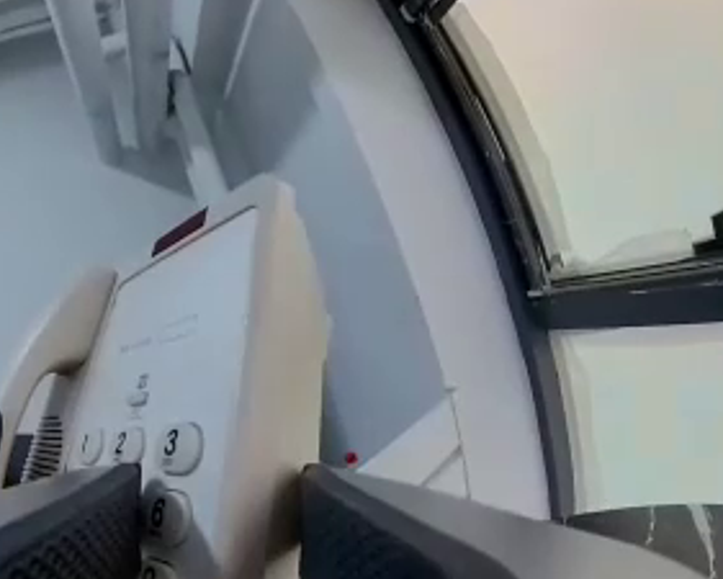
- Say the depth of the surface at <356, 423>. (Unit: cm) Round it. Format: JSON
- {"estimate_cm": 141}
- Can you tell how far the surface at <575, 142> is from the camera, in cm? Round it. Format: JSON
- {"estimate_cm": 83}
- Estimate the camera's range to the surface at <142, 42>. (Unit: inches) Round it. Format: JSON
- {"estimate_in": 36}
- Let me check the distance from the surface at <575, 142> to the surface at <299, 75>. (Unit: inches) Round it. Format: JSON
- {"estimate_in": 26}
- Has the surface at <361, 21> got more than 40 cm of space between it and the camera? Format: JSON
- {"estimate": true}
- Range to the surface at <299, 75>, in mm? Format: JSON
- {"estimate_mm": 936}
